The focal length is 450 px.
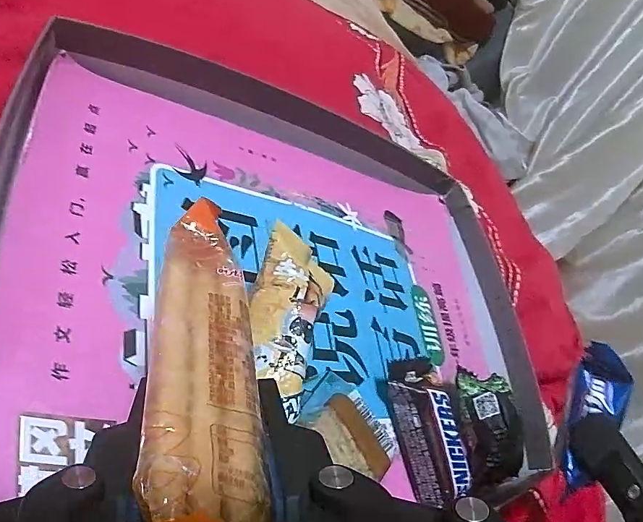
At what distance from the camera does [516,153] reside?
56.86 inches

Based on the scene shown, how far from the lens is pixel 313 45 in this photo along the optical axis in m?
0.409

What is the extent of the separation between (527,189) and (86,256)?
154.3 cm

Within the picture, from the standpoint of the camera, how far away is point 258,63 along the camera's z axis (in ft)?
1.030

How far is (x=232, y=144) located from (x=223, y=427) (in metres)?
0.177

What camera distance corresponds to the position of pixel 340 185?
10.83 inches

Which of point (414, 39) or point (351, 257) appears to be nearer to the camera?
point (351, 257)

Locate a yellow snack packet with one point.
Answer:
[291,304]

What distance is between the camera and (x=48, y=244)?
0.133 meters

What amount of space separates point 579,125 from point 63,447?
1.749 meters

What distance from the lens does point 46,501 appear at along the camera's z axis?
5.7 cm

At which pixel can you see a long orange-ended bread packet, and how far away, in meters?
(200, 361), 0.090 meters

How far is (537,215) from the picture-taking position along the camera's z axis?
1.429 m

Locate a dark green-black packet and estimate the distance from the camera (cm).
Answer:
(486, 419), 21.9 cm

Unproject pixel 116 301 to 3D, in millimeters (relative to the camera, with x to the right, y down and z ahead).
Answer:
(-70, 14, 142)

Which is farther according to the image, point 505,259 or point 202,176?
point 505,259

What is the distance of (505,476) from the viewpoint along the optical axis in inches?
8.22

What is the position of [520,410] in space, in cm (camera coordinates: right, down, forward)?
(13.8, 9.5, 26.6)

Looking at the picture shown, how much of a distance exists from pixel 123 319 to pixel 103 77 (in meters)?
0.126

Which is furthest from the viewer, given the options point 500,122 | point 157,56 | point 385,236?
point 500,122
